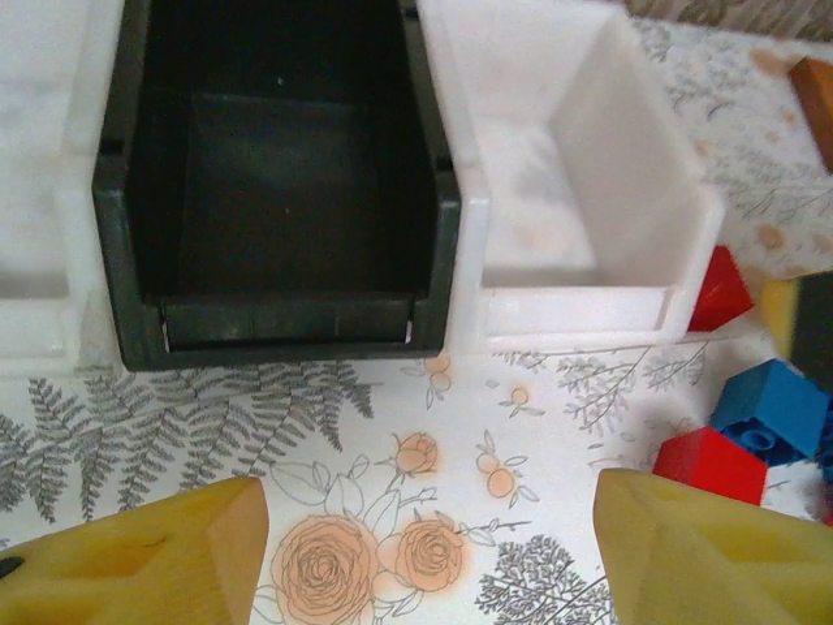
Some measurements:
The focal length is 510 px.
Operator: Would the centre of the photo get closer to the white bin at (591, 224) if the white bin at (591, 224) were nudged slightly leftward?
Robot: yes
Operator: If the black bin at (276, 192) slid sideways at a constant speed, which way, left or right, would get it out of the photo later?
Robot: right
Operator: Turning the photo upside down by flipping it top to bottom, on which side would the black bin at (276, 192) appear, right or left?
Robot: left
